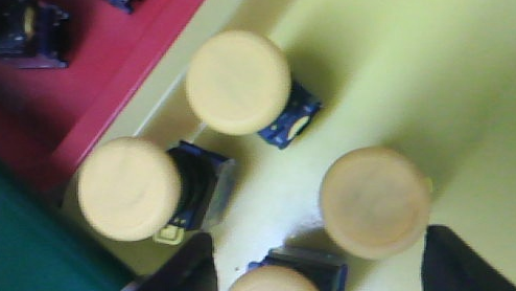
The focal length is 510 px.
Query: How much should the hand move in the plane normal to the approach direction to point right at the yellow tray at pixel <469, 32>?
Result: 2.7 inches right, then 1.1 inches up
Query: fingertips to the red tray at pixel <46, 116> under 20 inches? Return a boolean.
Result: true
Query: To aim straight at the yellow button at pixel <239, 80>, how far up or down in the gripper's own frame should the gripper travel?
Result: 0.9 inches up
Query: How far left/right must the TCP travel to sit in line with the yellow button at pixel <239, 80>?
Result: 1.2 inches left
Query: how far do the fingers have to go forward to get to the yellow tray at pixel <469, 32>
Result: 5.7 inches
